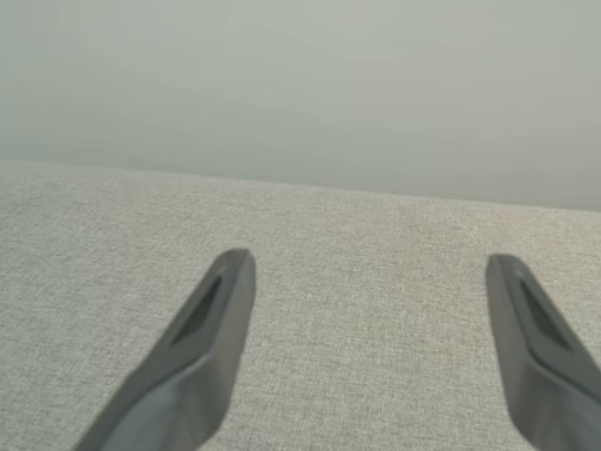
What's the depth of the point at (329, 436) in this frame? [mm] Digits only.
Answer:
249
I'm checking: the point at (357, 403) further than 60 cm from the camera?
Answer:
nope
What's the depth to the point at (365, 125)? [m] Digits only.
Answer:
0.60
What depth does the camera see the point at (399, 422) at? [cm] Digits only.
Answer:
25
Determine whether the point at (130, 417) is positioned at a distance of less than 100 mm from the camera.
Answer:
yep
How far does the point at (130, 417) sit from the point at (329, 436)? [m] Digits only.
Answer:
0.19
